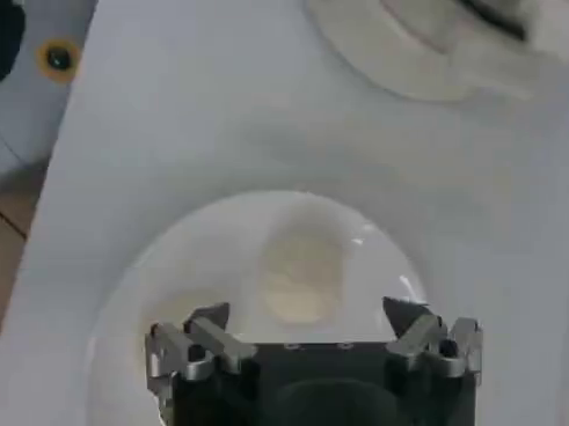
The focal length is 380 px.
[request] what depth is the plate at 150,278 at
In meters, please.
[reply] Approximately 0.300 m.
[request] Kindly provide the distance between the baozi at 301,272 and the plate at 150,278. In meters, please.
[reply] Best guess: 0.131 m.
[request] distance from camera to the baozi at 301,272? In meters, please.
[reply] The baozi at 301,272 sits about 0.347 m away.
